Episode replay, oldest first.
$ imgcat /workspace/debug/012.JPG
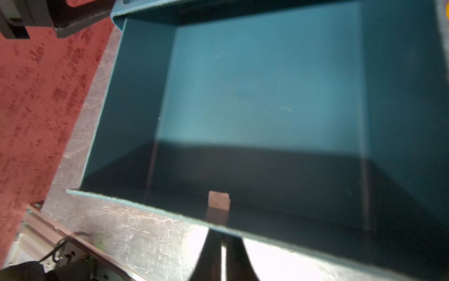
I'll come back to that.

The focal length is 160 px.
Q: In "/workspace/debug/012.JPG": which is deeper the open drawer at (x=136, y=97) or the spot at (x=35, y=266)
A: The spot at (x=35, y=266).
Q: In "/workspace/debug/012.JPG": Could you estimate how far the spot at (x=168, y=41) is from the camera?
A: ~6.4 inches.
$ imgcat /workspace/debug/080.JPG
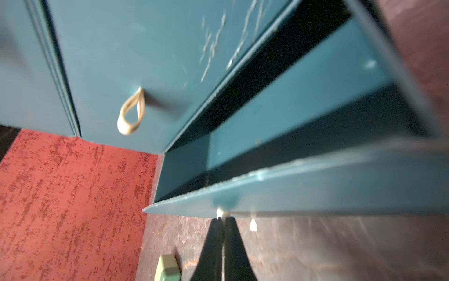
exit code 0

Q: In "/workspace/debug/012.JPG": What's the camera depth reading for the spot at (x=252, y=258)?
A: ~2.5 inches.
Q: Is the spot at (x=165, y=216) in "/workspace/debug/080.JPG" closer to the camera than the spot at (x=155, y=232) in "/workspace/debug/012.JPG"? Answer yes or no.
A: No.
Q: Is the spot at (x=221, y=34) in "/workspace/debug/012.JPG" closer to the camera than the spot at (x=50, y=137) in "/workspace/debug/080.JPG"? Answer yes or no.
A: Yes.
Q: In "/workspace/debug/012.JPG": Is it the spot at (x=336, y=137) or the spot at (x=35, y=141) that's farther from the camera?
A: The spot at (x=35, y=141).
